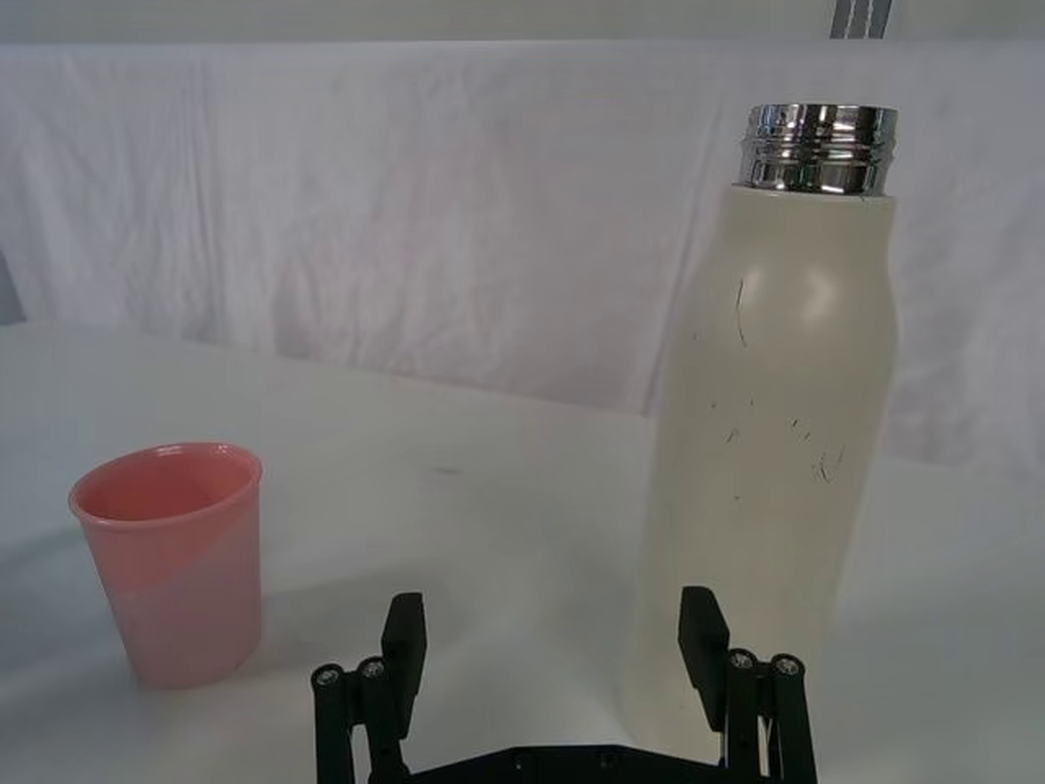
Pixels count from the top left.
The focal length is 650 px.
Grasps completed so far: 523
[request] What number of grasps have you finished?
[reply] I have finished 523 grasps so far.
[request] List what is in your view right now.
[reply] I can see a pink cup, a cream bottle, a white surface, a pale hanging cloth and my own black gripper.
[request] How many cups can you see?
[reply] Just one.
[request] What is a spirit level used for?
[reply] A spirit level is used to check whether a surface is perfectly horizontal or vertical.
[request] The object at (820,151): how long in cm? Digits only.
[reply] 3.8
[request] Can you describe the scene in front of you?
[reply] I see a pink cup on the left and a tall cream bottle with a shiny metal neck on the right, both standing on a white surface. A pale cloth hangs behind them. My black gripper fingers are open at the bottom of the view.
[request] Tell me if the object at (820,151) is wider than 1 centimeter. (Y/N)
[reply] Y
